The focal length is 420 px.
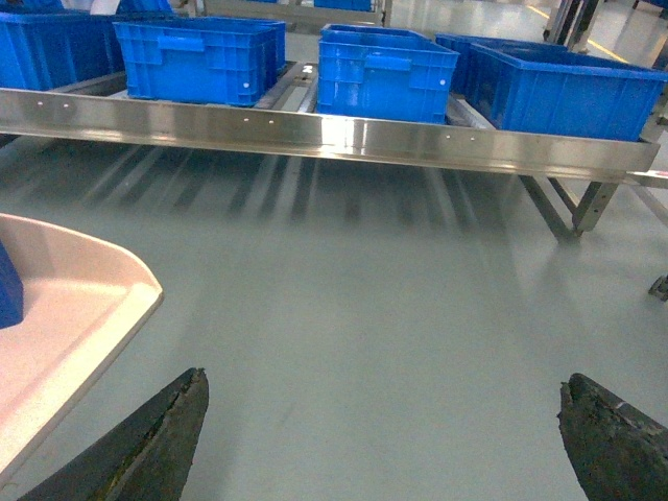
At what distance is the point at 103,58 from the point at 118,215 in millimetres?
461

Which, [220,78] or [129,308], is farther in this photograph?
[220,78]

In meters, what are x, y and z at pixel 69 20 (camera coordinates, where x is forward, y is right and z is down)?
(1.028, -0.681, -0.599)

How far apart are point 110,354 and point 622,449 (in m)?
0.24

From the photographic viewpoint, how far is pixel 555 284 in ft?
3.50

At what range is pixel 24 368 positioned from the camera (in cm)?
23.6

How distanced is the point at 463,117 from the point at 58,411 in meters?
1.14

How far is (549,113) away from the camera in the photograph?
0.97m

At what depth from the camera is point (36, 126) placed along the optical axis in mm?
999

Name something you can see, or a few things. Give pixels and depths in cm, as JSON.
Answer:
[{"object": "tray", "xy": [73, 313], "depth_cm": 26.8}]

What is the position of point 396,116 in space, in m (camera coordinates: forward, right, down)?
(1.038, 0.133, -0.360)

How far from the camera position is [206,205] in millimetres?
1190

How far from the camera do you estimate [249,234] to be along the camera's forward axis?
1.09 meters

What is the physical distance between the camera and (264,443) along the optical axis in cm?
74.3

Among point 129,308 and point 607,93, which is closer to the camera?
point 129,308

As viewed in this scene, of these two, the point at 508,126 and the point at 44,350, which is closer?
the point at 44,350

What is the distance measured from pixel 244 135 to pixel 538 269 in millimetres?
833

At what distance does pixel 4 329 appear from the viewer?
0.25 m
